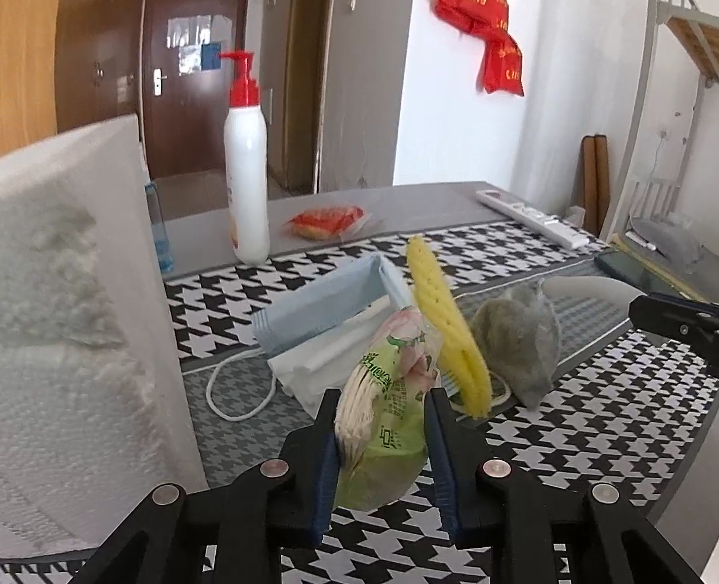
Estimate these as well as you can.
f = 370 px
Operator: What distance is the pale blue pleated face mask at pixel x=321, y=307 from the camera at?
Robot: 21.6 centimetres.
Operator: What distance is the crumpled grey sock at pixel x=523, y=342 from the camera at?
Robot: 20.5 centimetres.
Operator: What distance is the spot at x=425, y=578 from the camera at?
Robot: 12.3 centimetres.
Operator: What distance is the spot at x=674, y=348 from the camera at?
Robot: 25.9 centimetres.
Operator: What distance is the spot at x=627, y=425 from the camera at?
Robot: 19.0 centimetres.
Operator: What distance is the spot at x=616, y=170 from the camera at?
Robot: 188.6 centimetres.
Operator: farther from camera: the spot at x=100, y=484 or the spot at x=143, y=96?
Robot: The spot at x=143, y=96.
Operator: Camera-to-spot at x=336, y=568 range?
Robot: 12.7 centimetres.
